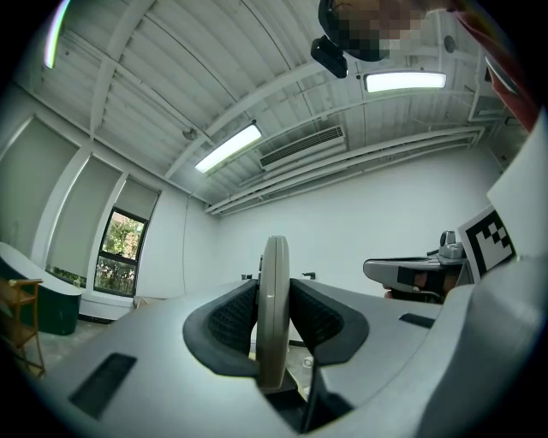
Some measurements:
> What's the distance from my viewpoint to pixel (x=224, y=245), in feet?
10.6
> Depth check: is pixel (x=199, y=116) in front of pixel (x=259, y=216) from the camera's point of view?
Yes
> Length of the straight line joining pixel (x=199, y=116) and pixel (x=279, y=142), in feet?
4.5
